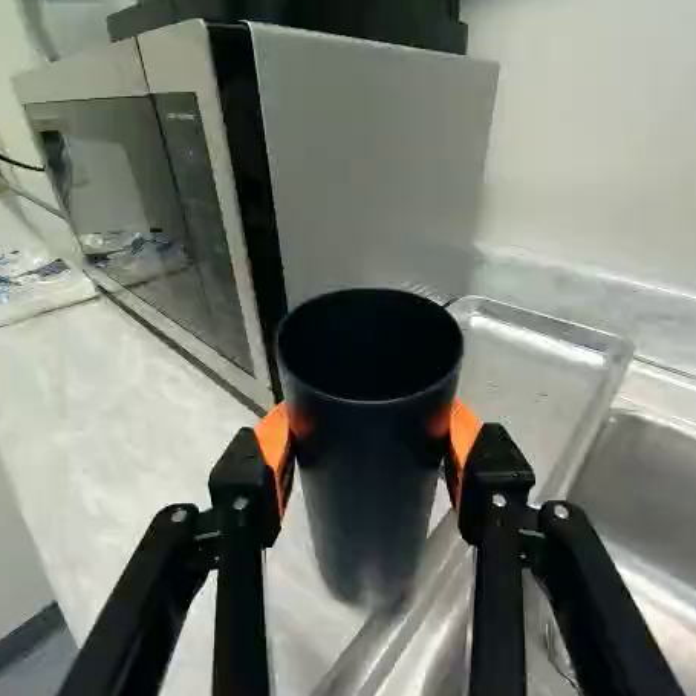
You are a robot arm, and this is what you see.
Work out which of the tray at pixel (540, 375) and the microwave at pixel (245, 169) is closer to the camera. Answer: The microwave is closer.
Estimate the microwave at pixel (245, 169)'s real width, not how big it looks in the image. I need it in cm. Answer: I'd say 31.8 cm.
